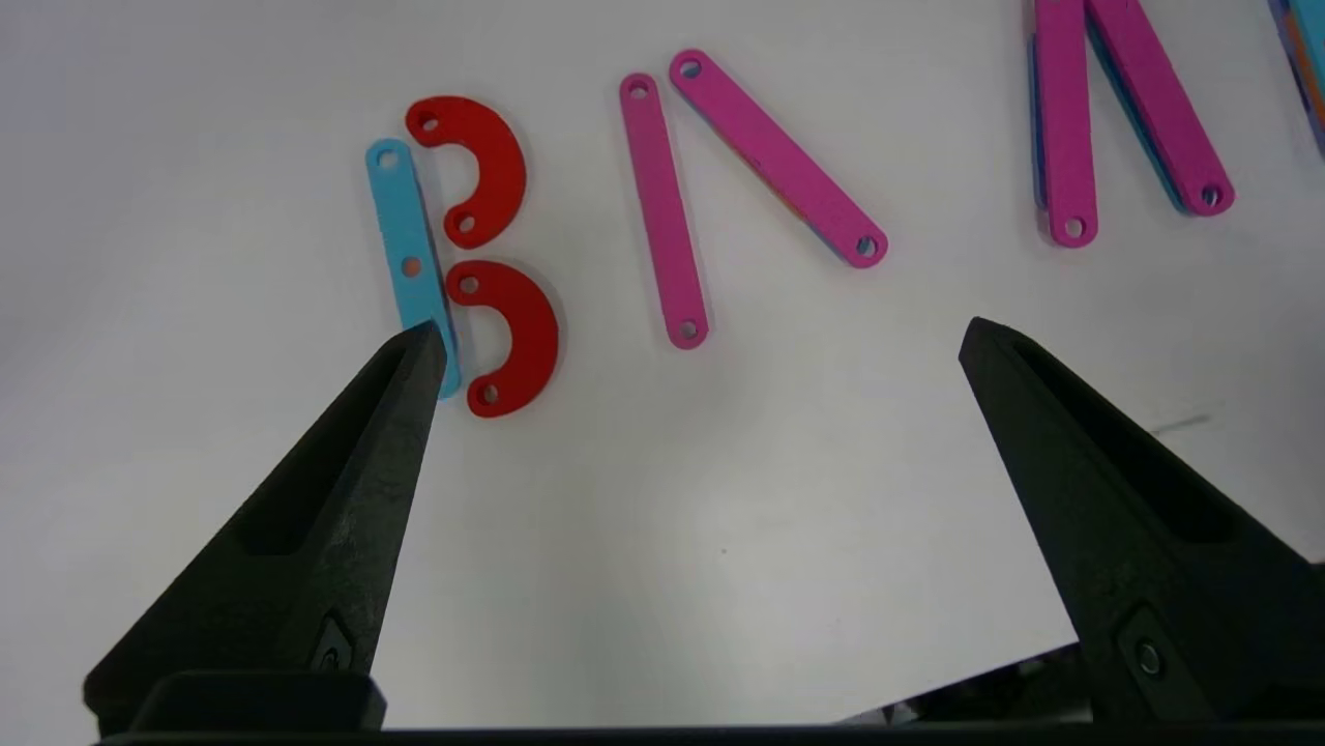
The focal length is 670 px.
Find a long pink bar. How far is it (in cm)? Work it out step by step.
Position in the image: (1166, 112)
Opposite edges: (1138, 114), (1185, 91)
Size in the image = sqrt((1185 - 1138)^2 + (114 - 91)^2) = 52 px
True size: about 2.3 cm
Distance from the camera = focal length * true size / size in the image = 670 * 2.3 / 52 = 29.6 cm
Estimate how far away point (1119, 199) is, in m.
0.303
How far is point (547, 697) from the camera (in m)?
0.292
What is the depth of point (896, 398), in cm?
29.8
